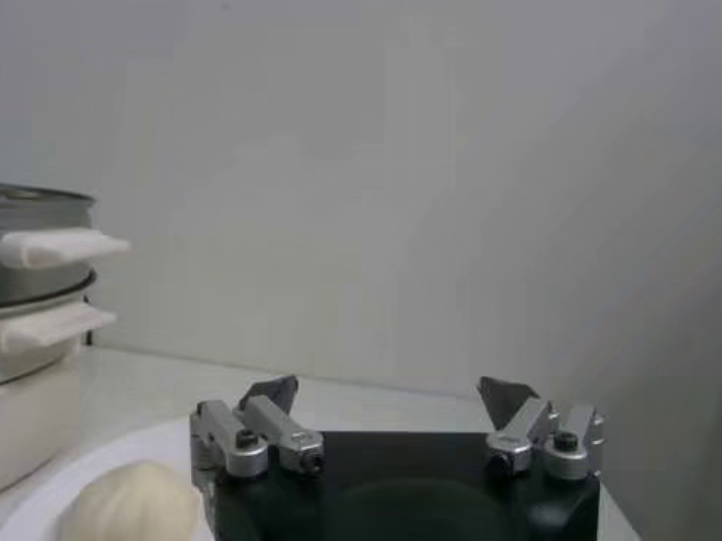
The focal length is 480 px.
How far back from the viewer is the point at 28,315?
336mm

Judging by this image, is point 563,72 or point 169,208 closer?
point 563,72

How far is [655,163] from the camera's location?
53.1cm

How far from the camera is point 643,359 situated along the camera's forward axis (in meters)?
0.57

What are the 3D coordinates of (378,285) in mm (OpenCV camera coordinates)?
(22, 19, 602)

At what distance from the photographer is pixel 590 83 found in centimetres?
53.6

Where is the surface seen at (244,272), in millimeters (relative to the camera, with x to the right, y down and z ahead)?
(-150, 3, 626)

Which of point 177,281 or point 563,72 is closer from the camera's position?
point 563,72

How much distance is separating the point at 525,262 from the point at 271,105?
14.49 inches

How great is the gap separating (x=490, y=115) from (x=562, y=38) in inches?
4.50

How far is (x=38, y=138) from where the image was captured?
2.147ft

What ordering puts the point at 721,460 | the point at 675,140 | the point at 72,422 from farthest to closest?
1. the point at 721,460
2. the point at 675,140
3. the point at 72,422

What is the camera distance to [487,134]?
55.4 cm

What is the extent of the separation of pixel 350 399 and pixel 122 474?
0.31m

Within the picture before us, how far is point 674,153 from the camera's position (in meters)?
0.53

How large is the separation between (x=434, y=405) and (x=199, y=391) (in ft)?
0.93

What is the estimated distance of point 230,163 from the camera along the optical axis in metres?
0.62

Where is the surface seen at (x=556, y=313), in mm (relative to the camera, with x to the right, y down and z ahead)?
(236, 52, 576)

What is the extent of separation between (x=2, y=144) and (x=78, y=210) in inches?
16.60

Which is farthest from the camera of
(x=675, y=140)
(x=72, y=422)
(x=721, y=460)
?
(x=721, y=460)

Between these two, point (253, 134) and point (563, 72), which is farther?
point (253, 134)

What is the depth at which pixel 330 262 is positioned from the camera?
607 mm

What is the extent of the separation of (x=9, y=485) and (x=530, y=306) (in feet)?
1.74
